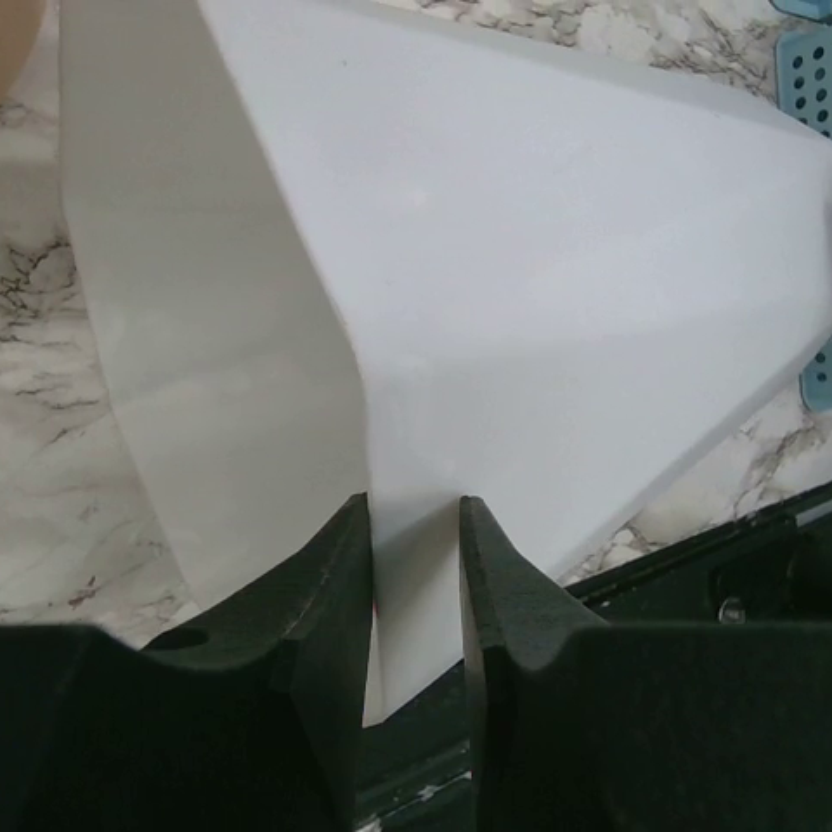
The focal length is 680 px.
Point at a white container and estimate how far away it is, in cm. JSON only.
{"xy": [416, 260], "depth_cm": 13.3}
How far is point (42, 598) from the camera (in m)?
0.279
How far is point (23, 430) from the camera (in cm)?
27.5
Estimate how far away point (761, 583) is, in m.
0.507
